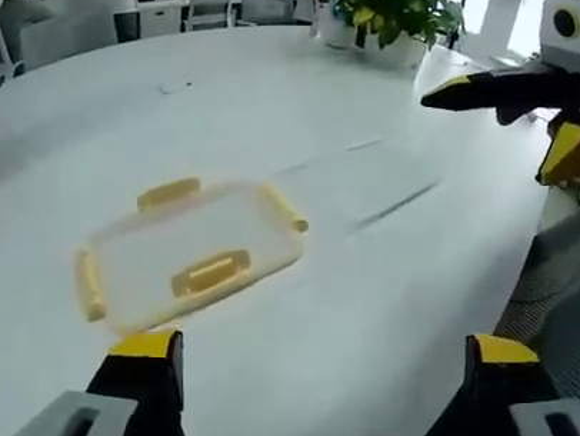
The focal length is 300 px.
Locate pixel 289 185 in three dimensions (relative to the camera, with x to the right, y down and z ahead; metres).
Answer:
(-0.001, -0.035, 0.323)

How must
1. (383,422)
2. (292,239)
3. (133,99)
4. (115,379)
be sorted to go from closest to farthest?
(115,379)
(383,422)
(292,239)
(133,99)

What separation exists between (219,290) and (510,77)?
289mm

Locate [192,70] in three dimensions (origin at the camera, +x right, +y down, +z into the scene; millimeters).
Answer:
(-222, -312, 580)

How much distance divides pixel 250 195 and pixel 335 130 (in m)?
0.19

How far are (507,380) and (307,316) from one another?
0.528ft

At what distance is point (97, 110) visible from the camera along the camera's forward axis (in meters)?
0.42

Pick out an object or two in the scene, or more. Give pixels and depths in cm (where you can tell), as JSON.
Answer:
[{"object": "white table", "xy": [346, 272], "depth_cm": 24.7}, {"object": "shallow clear plastic container", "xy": [192, 255]}, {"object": "potted plant", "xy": [389, 5], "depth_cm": 61.9}]

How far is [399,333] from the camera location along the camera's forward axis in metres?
0.21

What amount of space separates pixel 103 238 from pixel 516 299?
416mm

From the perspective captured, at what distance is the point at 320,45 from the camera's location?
89.0cm

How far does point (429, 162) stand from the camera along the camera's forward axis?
1.286 ft

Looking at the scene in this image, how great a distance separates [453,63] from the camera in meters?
1.10

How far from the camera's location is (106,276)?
21.5 cm

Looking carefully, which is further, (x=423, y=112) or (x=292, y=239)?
(x=423, y=112)

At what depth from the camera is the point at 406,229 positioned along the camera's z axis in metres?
0.29

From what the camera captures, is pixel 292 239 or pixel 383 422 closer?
pixel 383 422

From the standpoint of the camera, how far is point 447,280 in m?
0.24
